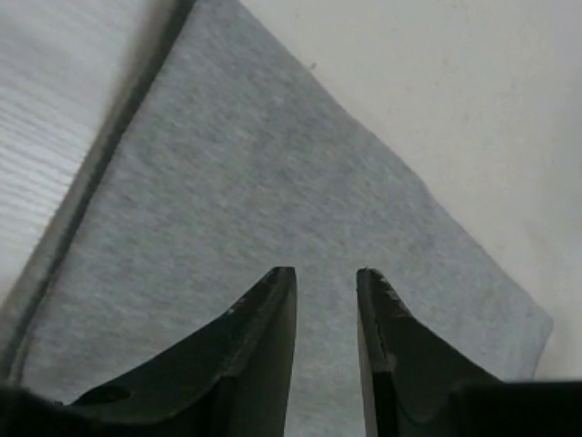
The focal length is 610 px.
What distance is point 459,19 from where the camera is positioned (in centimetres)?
36.7

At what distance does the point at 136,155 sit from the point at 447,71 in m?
0.220

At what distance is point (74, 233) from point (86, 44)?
58 mm

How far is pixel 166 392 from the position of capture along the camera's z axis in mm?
77

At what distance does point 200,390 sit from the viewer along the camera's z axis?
7.7cm

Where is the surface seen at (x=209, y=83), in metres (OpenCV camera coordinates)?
(-0.029, -0.048, 0.221)

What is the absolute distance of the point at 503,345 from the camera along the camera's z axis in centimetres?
40.1

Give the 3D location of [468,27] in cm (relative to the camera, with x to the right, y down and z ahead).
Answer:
(11.3, -12.1, 37.6)

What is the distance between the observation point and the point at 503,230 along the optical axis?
0.424 meters

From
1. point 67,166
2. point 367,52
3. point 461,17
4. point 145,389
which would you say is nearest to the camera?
point 145,389

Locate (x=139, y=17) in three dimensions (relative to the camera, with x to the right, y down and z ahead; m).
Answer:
(-0.050, -0.067, 0.206)

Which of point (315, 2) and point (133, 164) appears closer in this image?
point (133, 164)

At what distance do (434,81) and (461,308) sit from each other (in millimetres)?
134

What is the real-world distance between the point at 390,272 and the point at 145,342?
0.461ft

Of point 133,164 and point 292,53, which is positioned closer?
point 133,164

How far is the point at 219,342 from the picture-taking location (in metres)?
0.098

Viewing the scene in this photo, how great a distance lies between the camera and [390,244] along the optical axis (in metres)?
0.306

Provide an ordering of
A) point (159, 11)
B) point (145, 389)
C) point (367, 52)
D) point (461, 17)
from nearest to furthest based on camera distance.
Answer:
1. point (145, 389)
2. point (159, 11)
3. point (367, 52)
4. point (461, 17)

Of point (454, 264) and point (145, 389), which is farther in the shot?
point (454, 264)

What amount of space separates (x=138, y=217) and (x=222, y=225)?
0.121 ft

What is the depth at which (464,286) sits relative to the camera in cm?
35.2

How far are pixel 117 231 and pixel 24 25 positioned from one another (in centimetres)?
6.7

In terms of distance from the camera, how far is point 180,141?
0.709 feet
